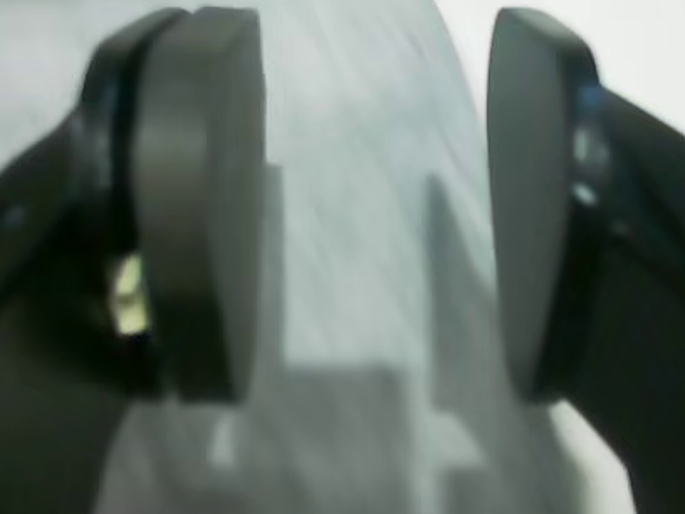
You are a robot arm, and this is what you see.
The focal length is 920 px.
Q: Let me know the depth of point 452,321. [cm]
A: ~19 cm.
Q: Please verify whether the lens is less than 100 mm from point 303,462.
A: No.
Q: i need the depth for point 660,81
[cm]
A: ~19 cm.
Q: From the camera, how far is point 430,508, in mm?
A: ~196 mm.
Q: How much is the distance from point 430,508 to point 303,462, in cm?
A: ~3 cm.
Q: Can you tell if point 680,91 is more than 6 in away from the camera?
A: Yes.
